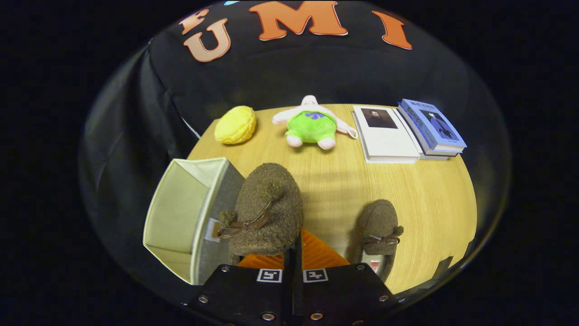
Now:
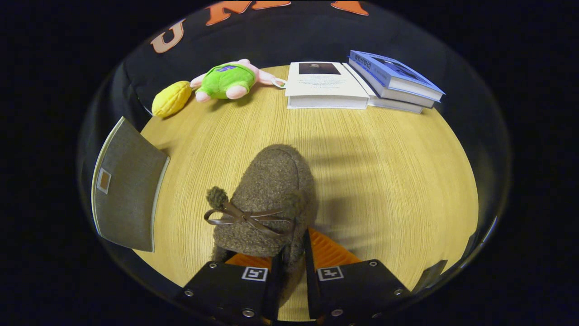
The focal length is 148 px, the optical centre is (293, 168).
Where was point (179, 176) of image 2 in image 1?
hidden
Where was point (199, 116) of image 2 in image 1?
[282, 155]
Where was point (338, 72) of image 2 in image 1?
[395, 125]
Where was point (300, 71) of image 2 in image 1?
[368, 123]
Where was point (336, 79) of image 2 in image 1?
[397, 137]
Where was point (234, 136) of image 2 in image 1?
[331, 183]
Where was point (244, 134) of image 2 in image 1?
[339, 182]
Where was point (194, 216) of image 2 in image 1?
hidden
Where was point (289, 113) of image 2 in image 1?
[368, 167]
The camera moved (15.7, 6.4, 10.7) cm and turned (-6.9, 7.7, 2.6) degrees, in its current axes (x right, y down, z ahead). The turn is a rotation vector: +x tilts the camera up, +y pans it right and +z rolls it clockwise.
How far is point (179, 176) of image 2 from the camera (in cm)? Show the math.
In image 1: hidden, so can't triangulate
Estimated depth ≈ 23.2 cm
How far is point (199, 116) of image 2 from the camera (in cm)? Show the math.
In image 1: (282, 155)
Lens distortion: too large to triangulate
Estimated depth ≈ 31.5 cm
